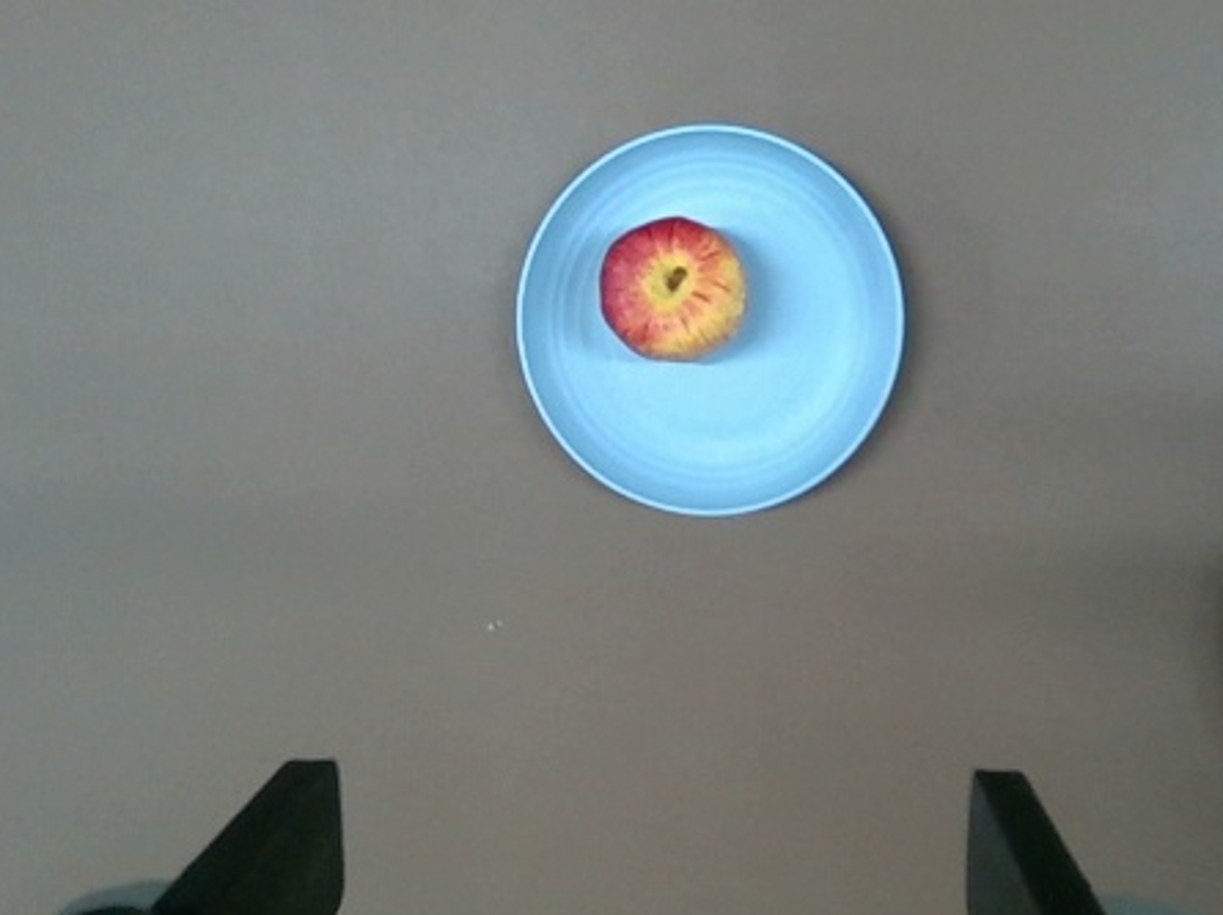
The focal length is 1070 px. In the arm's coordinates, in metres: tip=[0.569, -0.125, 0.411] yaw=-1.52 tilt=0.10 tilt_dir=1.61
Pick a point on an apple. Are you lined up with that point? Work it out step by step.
Apple: at (671, 289)
Spot straight below the gripper: (784, 482)
Gap right in the image: about -0.050 m
Gap up in the image: about 0.099 m
Image right, in the arm's axes = (cos(yaw), sin(yaw)) = (cos(-1.52), sin(-1.52)) = (0.051, -0.999)
Image up, in the arm's axes = (-sin(yaw), cos(yaw)) = (0.999, 0.051)
Move = gap right * image right + gap up * image up = -0.050 * (0.051, -0.999) + 0.099 * (0.999, 0.051) = (0.096, 0.055) m
Target = tip + move = (0.569, -0.125) + (0.096, 0.055) = (0.665, -0.070) m
Length of the move = sqrt(0.096^2 + 0.055^2) = 0.111 m
Lined up (within 0.02 m)? 0.111 >= 0.02, so no
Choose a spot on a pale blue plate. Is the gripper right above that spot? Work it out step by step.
Pale blue plate: at (781, 419)
Spot straight below the gripper: (784, 482)
Gap right in the image: about -0.001 m
Gap up in the image: about 0.032 m
Image right, in the arm's axes = (cos(yaw), sin(yaw)) = (cos(-1.52), sin(-1.52)) = (0.051, -0.999)
Image up, in the arm's axes = (-sin(yaw), cos(yaw)) = (0.999, 0.051)
Move = gap right * image right + gap up * image up = -0.001 * (0.051, -0.999) + 0.032 * (0.999, 0.051) = (0.032, 0.003) m
Target = tip + move = (0.569, -0.125) + (0.032, 0.003) = (0.601, -0.122) m
Length of the move = sqrt(0.032^2 + 0.003^2) = 0.032 m
Lined up (within 0.02 m)? 0.032 >= 0.02, so no
